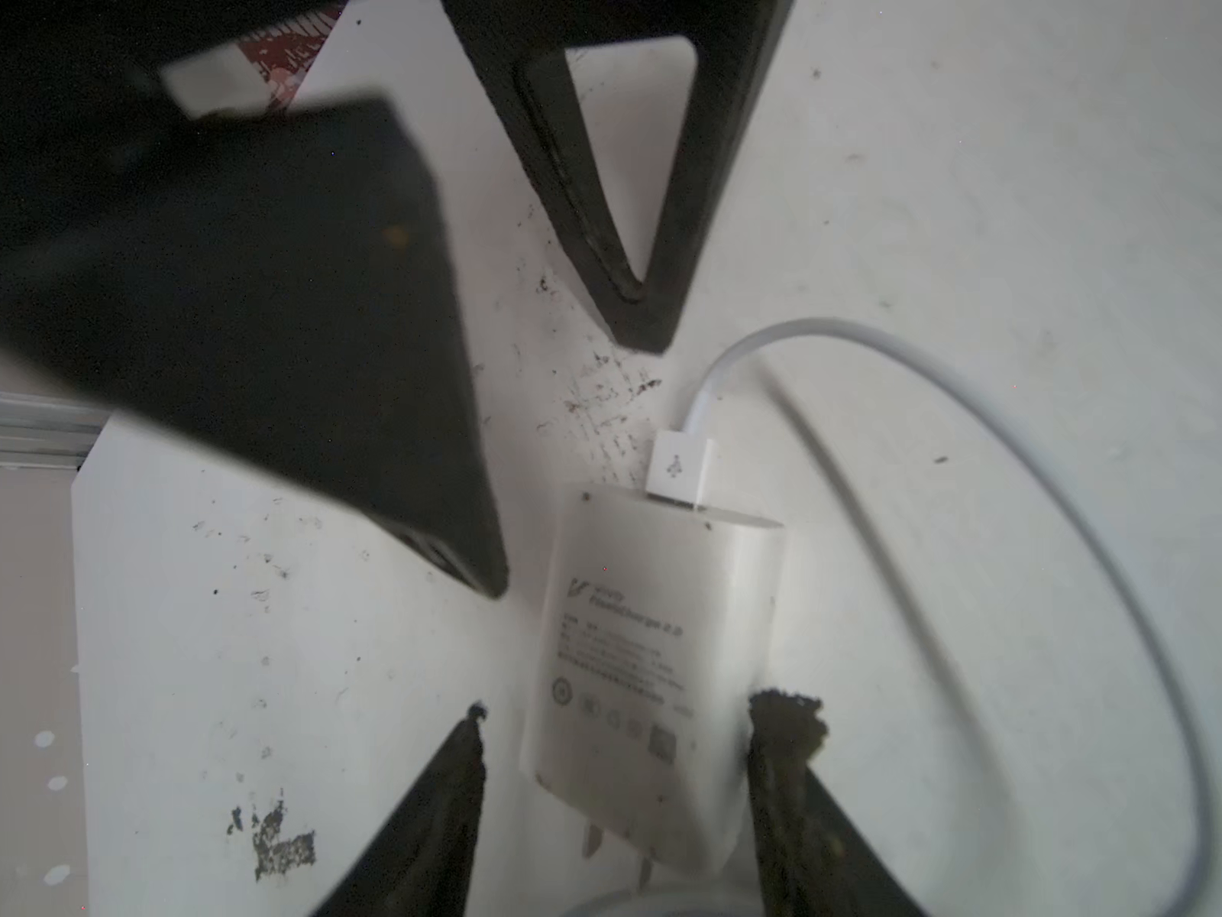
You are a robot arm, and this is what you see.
is the white adapter at pixel (661,581) thinner than 61 millimeters across
Write 1 for yes and 0 for no.

1

